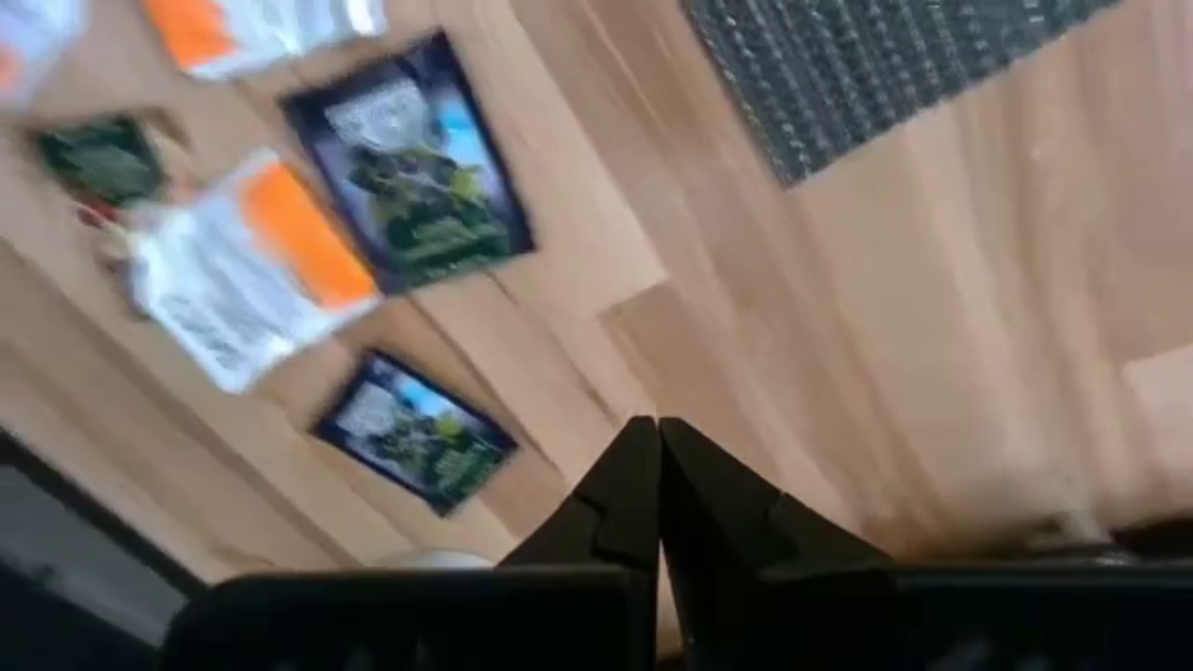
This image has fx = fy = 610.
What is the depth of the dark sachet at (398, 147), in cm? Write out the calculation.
Real size ~ 7.4 cm
Edge pixels: (362, 66), (456, 275)
Size in the image = sqrt((456 - 362)**2 + (275 - 66)**2) = 229 px
Distance = focal length * real size / size in the image = 610 * 7.4 / 229 = 19.7 cm
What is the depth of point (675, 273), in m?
0.218
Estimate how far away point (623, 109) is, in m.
0.192
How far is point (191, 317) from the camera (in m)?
0.231
